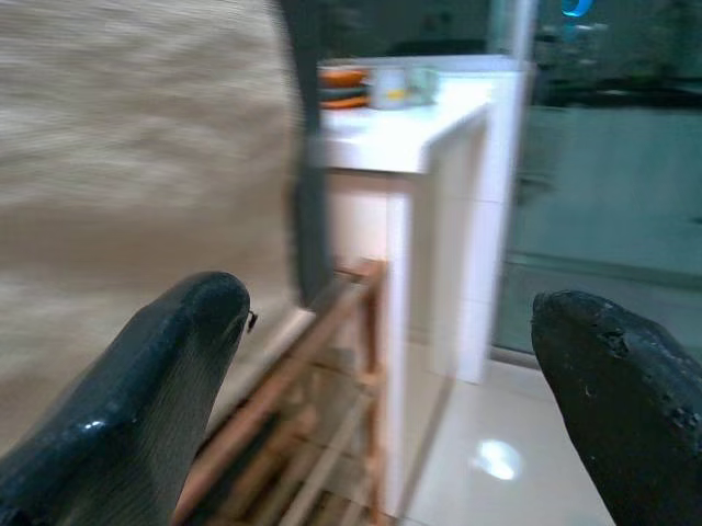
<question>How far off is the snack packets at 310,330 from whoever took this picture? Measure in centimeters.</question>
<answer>I don't see any snack packets in this image.</answer>
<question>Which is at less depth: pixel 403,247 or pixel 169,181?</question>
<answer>Pixel 169,181, by the look of it.</answer>
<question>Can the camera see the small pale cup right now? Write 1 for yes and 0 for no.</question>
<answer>1</answer>
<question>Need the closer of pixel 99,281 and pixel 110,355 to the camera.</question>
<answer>Pixel 110,355, it seems.</answer>
